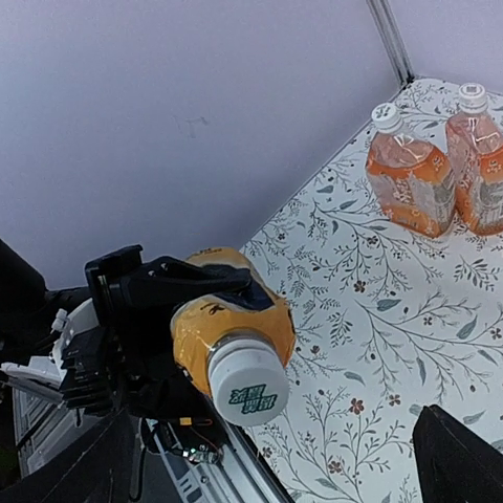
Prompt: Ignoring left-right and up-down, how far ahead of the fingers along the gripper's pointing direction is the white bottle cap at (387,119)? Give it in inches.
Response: 11.8

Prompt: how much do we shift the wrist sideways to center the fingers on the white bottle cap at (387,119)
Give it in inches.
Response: right 4.8

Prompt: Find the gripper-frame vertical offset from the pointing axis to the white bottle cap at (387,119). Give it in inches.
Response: up 2.5

